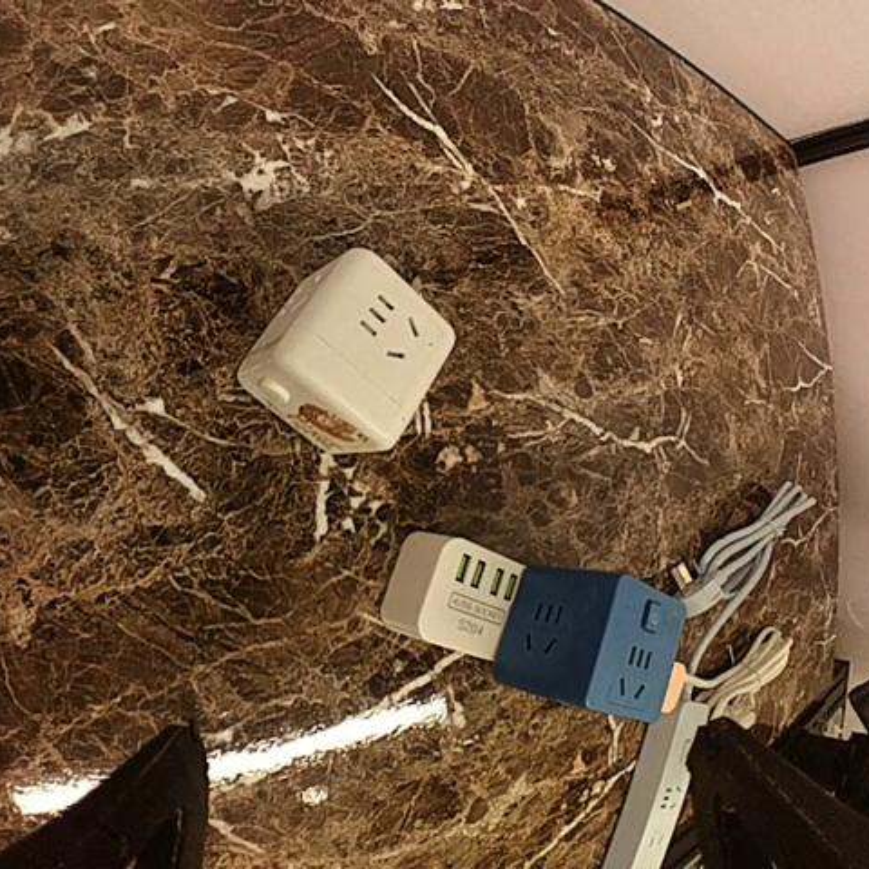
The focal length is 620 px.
### After trading the spots of the blue socket adapter and the plug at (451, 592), which way would the plug have moved in the picture, right or left?
1. right
2. left
1

### If the image were flipped vertically, which would be further left, the white power strip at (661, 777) or the plug?
1. the white power strip
2. the plug
2

### If you crop this photo a little at a time from the top edge, which of the white power strip or the blue socket adapter gets cut off first?
1. the white power strip
2. the blue socket adapter
2

### If an editor dragged the two together until they overlapped, respecting occlusion by depth, which of the blue socket adapter or the white power strip would stay fully visible?
1. the white power strip
2. the blue socket adapter
2

### Where, right or left, would the white power strip be in a left-right mirrored copy of the picture?
1. left
2. right
1

### If a photographer sorted just the blue socket adapter and the white power strip into near and far layers, would the white power strip go in the background or the foreground?
1. the foreground
2. the background
2

